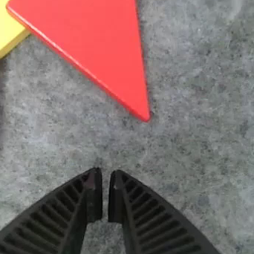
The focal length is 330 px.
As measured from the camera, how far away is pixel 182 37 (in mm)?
143

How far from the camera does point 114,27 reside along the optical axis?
0.13 meters

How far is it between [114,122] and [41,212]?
0.05m

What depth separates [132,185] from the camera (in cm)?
11.9

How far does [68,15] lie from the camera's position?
0.13m

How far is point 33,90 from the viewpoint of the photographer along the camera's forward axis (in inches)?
5.30

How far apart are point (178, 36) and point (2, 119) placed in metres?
0.08

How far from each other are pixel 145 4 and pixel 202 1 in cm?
2.5

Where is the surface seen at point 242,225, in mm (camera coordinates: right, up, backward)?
(48, -41, -139)

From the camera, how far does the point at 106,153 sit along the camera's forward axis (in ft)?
0.44

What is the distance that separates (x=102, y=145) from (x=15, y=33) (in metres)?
0.06

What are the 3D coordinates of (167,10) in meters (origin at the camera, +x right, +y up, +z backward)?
(0.017, 0.050, -0.144)

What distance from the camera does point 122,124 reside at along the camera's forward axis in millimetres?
137

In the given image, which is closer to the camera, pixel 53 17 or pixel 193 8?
pixel 53 17

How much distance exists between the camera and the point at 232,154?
0.14 m

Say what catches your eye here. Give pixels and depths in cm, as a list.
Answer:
- red triangle (91, 25): 12.8 cm
